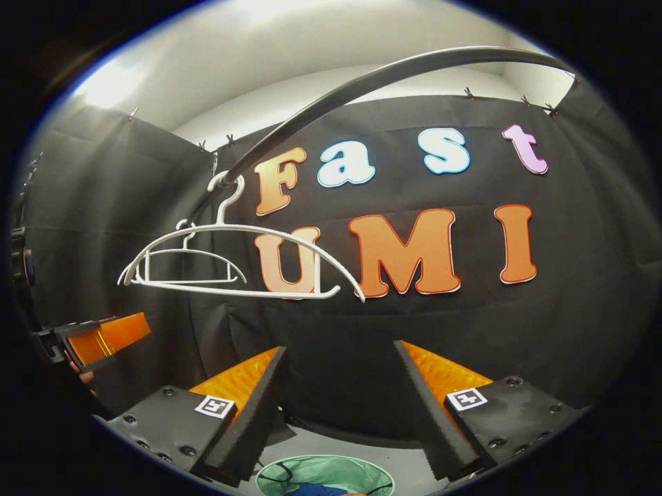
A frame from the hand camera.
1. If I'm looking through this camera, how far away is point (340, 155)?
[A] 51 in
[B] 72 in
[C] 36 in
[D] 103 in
[C]
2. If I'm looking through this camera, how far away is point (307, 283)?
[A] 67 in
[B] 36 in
[B]
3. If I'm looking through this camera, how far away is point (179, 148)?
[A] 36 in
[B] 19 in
[A]
